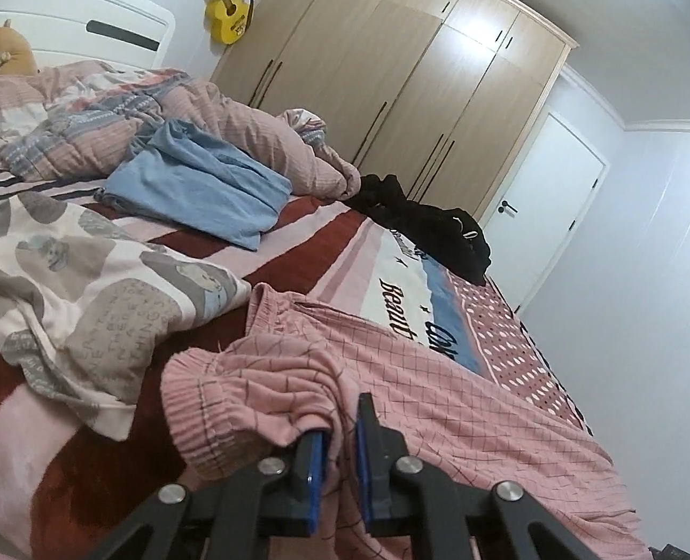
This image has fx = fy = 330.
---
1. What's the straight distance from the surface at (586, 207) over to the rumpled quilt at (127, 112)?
336.3 cm
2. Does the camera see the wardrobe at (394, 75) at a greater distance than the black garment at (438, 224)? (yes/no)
Yes
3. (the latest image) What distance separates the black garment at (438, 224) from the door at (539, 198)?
207.1 cm
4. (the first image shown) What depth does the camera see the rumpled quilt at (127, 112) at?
55.1 cm
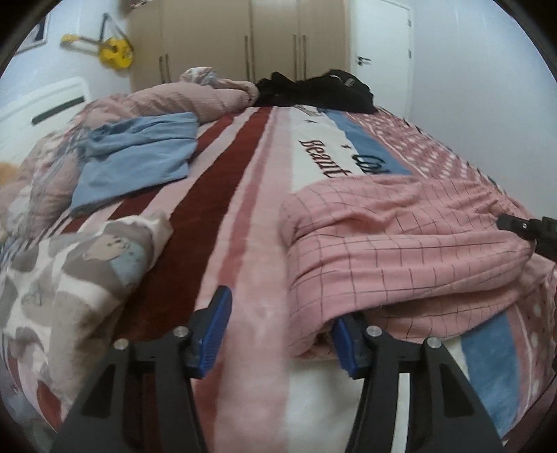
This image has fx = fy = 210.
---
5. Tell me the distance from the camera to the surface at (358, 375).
6.0 cm
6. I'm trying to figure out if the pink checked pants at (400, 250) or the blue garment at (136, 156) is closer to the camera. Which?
The pink checked pants
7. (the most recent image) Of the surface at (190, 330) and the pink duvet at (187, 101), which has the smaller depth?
The surface at (190, 330)
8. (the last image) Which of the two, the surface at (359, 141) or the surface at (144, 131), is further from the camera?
The surface at (359, 141)
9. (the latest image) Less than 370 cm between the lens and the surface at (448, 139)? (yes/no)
Yes
